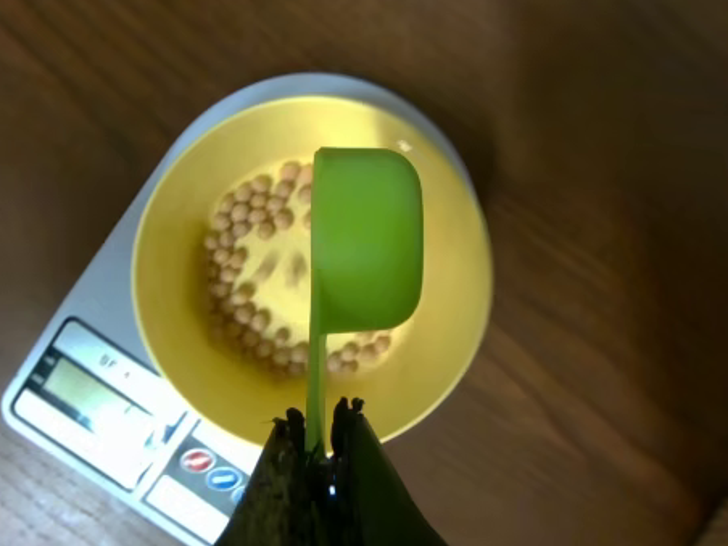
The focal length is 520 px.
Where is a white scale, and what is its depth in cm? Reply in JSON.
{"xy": [94, 406], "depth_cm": 23.2}
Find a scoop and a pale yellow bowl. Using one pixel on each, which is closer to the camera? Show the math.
Scoop: at (366, 210), depth ≈ 10.9 cm
Pale yellow bowl: at (276, 132), depth ≈ 18.5 cm
Depths: 10.9 < 18.5
Closer: scoop
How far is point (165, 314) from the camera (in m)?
0.180
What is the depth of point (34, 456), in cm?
24.9
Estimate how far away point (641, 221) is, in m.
0.264
